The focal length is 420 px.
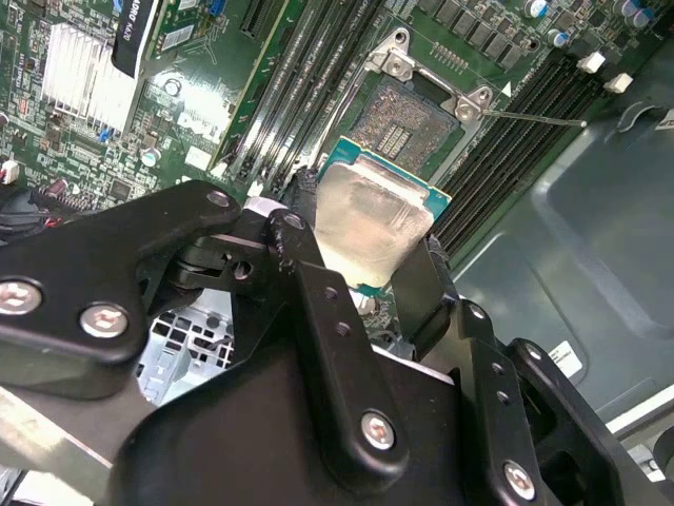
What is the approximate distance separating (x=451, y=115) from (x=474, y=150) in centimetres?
2.6

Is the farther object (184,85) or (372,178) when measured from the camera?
(184,85)

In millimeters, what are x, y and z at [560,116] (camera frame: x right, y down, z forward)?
(127, -75, 232)

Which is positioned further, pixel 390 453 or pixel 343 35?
pixel 343 35

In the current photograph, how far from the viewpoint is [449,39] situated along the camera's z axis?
212mm

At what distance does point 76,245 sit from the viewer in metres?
0.069

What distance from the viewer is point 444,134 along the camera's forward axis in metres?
0.238

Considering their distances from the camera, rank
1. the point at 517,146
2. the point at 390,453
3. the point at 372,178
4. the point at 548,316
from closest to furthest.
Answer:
the point at 390,453 → the point at 372,178 → the point at 548,316 → the point at 517,146

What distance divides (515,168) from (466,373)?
19.5 cm

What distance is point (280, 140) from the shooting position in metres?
0.241

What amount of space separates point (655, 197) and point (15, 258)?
23.0 cm

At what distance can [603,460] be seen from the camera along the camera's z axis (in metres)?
0.085

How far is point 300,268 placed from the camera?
0.297 feet

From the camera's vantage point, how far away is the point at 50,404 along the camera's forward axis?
5.5cm

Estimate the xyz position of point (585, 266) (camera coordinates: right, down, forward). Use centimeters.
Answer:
(12.2, 0.7, 20.2)

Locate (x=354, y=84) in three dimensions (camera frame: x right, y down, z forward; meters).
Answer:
(0.010, -0.089, 0.224)

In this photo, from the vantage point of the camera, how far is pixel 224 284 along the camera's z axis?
104 mm

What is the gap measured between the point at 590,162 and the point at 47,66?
0.966 ft

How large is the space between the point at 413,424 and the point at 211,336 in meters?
0.286

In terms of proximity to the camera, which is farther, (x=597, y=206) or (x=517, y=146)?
(x=517, y=146)

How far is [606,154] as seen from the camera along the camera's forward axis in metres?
0.223

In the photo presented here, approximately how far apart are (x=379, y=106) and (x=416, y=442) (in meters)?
0.194

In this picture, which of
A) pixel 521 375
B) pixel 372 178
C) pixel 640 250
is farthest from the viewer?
pixel 640 250
